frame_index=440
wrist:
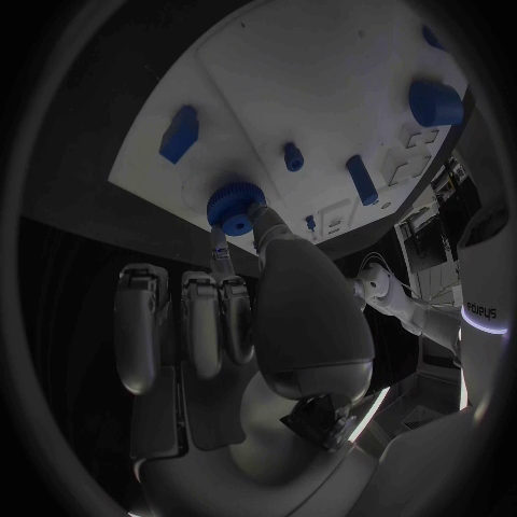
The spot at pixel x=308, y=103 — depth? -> About 6.7 centimetres.
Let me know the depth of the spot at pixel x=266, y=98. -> About 6.4 centimetres.
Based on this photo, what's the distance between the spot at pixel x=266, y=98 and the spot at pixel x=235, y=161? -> About 5.7 centimetres.
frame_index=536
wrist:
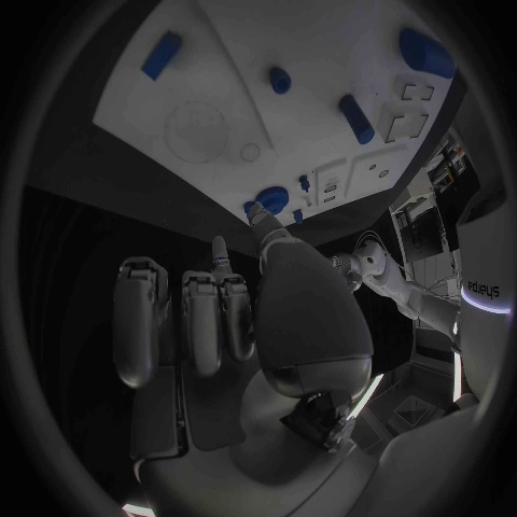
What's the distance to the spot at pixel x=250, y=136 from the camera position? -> About 13.3 centimetres.
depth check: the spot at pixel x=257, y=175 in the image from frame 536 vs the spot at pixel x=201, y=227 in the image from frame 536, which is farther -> The spot at pixel x=201, y=227 in the image from frame 536.
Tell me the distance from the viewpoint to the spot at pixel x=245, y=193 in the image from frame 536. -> About 22.0 centimetres.
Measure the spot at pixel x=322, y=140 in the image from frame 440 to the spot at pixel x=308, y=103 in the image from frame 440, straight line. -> About 3.2 centimetres.
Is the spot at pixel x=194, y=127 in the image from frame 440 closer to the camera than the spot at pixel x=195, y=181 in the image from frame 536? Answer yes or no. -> Yes.
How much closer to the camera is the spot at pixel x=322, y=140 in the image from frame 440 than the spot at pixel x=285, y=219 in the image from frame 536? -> 24.5 centimetres.
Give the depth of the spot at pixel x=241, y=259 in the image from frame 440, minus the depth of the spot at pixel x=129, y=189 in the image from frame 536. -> 19.7 centimetres.
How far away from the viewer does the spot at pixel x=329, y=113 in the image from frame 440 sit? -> About 7.2 centimetres.
